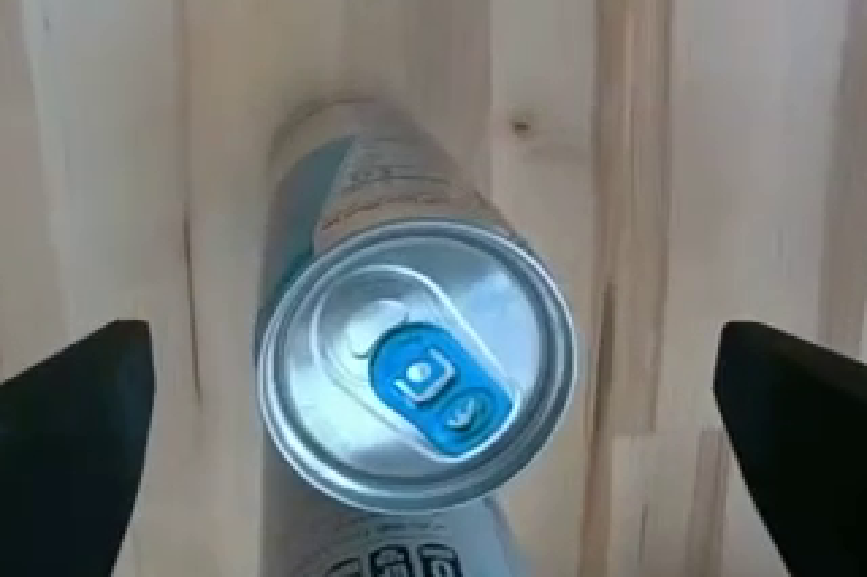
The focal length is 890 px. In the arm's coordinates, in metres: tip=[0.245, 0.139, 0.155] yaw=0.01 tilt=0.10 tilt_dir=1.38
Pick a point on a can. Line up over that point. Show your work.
Can: at (413, 334)
Spot straight below the gripper: (438, 284)
Error right in the image ≈ -0.004 m
Error up in the image ≈ -0.008 m
Image right, in the arm's axes = (cos(yaw), sin(yaw)) = (cos(0.01), sin(0.01)) = (1.000, 0.010)
Image up, in the arm's axes = (-sin(yaw), cos(yaw)) = (-0.010, 1.000)
Move = error right × image right + error up × image up = -0.004 × (1.000, 0.010) + (-0.008) × (-0.010, 1.000) = (-0.004, -0.008) m
New position = tip + move = (0.245, 0.139) + (-0.004, -0.008) = (0.241, 0.131) m
Distance to move = √((-0.004)² + (-0.008)²) = 0.009 m
Lined up to begin with (within 0.02 m)? 0.009 < 0.02, so yes
